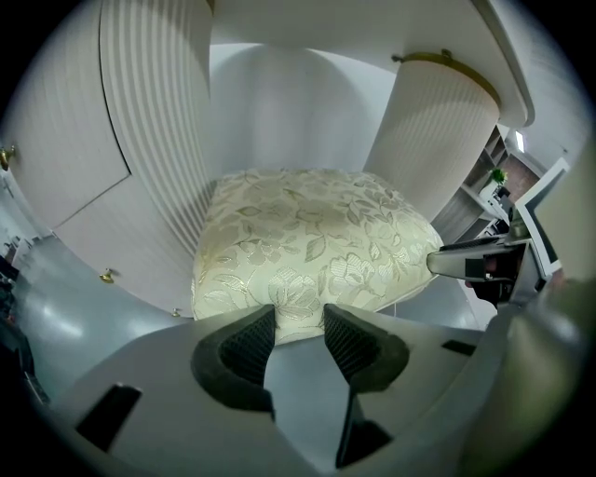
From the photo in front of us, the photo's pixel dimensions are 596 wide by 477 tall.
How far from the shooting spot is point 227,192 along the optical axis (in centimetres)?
14.7

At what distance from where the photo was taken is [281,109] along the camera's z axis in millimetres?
403

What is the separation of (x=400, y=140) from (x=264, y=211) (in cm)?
34.5

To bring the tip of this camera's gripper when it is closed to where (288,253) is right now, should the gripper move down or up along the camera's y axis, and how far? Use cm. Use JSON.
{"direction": "up", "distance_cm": 4.0}

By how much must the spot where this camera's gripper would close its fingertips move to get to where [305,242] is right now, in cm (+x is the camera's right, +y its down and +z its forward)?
(-0.2, -4.9, 0.6)

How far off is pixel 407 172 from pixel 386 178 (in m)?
0.06

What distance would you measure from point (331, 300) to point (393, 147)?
36.5 centimetres

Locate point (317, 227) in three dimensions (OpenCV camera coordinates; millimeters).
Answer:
(16, -9, 124)

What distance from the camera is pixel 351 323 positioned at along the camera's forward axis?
0.214ft

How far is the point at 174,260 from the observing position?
19.8 centimetres

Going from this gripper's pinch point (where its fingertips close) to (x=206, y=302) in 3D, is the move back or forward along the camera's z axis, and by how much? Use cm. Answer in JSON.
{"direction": "back", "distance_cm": 1.8}

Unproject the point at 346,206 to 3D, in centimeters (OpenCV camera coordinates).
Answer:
(5.0, -3.3, 14.3)

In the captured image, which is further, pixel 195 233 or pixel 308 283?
pixel 195 233

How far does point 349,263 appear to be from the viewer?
0.364 feet

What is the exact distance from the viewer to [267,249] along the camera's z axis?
111mm

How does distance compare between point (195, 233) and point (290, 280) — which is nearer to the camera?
point (290, 280)

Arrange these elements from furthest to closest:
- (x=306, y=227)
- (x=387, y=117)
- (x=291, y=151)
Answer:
(x=291, y=151) → (x=387, y=117) → (x=306, y=227)

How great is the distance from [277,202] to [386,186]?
0.17m

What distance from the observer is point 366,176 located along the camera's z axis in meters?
0.20

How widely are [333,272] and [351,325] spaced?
0.05 metres

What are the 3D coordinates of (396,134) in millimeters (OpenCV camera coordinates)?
(223, -237, 242)

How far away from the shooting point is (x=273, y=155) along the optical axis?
1.754 feet

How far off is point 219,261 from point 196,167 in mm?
181

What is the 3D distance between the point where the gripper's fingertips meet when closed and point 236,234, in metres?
0.08

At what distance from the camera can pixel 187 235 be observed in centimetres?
20.2

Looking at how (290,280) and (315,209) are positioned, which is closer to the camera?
(290,280)

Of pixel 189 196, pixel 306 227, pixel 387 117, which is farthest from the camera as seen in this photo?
pixel 387 117
